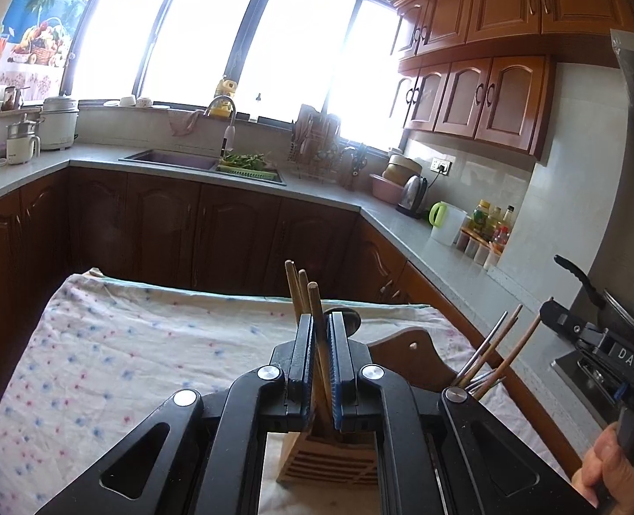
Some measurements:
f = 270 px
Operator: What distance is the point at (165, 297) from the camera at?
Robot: about 39.4 centimeters
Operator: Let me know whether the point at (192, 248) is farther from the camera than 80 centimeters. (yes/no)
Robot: yes
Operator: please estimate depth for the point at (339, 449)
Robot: about 16.0 centimeters
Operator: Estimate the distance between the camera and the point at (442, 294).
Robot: about 66.8 centimeters
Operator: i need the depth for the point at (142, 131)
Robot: about 127.9 centimeters
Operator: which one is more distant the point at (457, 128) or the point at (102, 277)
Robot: the point at (457, 128)
